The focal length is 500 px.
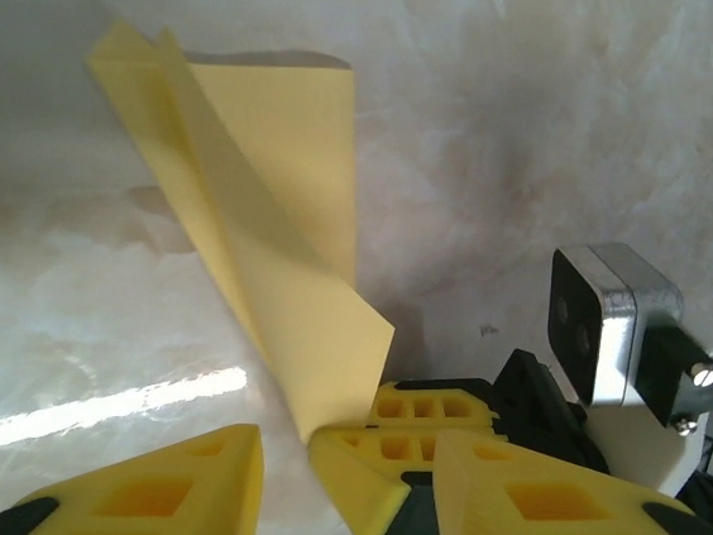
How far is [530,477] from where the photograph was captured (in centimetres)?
7.1

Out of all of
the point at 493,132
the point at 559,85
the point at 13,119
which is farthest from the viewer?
the point at 559,85

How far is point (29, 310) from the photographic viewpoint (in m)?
0.124

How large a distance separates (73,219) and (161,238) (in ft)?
0.075

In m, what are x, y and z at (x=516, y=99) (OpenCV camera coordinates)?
(0.071, -0.074, 0.221)

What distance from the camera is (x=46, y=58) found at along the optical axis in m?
0.113

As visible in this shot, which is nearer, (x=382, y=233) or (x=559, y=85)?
(x=382, y=233)

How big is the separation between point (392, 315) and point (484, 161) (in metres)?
0.079

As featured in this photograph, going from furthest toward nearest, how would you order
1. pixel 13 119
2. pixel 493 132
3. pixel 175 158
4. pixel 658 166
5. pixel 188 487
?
pixel 658 166
pixel 493 132
pixel 175 158
pixel 13 119
pixel 188 487

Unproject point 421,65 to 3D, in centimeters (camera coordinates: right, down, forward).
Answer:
(2.4, -7.4, 18.3)

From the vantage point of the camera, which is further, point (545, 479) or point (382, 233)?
point (382, 233)

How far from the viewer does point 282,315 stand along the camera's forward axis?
14.6cm

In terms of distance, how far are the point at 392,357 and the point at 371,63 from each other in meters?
0.117

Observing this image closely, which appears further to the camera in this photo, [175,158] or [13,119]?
[175,158]

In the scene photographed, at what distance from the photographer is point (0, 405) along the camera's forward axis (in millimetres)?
125

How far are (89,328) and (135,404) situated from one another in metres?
0.029

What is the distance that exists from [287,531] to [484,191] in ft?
0.549

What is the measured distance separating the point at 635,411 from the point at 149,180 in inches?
6.46

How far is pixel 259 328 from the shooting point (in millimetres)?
156

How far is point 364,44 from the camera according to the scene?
16.5cm

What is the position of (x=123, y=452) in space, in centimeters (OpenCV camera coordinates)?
(-7.1, 5.6, 14.9)

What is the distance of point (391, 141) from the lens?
18.3cm

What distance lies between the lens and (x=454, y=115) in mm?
200
